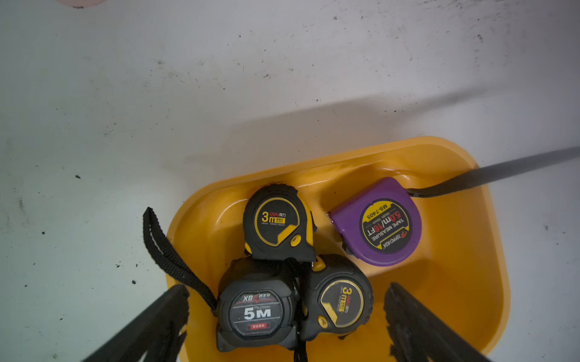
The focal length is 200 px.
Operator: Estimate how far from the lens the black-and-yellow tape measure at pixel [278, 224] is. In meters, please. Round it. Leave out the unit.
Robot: 0.17
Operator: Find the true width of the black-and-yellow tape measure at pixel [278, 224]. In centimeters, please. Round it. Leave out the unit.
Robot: 6
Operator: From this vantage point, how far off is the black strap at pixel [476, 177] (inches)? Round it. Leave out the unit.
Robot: 6
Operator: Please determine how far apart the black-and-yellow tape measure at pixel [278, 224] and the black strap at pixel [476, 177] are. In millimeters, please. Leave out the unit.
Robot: 152
